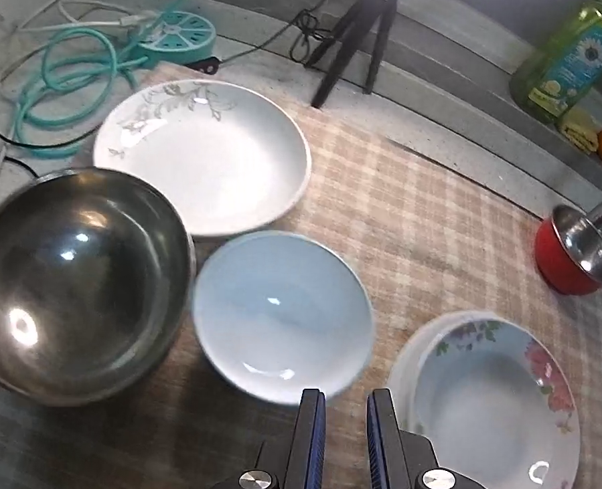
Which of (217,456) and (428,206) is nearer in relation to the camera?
(217,456)

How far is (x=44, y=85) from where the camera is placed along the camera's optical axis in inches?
15.52

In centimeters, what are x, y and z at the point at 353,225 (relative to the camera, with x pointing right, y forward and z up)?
(4.6, 36.1, 1.7)

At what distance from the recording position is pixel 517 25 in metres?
0.535

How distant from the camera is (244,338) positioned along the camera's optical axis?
0.836 ft

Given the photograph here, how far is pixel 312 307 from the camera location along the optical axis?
275 millimetres

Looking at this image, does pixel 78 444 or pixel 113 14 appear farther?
pixel 113 14

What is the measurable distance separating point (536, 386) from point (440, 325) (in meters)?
0.116

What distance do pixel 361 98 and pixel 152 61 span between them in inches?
11.05

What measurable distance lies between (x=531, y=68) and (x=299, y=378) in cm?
53.6

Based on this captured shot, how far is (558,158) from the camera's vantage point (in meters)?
0.556

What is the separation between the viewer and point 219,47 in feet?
1.704

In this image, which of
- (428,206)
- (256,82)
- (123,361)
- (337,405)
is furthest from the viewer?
(256,82)

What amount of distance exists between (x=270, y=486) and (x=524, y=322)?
372mm

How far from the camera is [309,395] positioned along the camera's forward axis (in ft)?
0.364

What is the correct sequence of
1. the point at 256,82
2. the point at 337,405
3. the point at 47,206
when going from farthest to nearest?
the point at 256,82, the point at 337,405, the point at 47,206

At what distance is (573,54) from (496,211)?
0.845ft

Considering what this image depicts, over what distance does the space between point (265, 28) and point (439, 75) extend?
249 millimetres

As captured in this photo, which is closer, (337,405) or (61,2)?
(337,405)

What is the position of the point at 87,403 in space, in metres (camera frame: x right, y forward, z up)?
(-0.105, 0.168, -0.072)

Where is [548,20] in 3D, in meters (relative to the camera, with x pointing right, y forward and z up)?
(0.381, 0.508, 0.382)

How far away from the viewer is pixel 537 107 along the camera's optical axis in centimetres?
50.6

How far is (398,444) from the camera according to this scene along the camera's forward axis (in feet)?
0.283
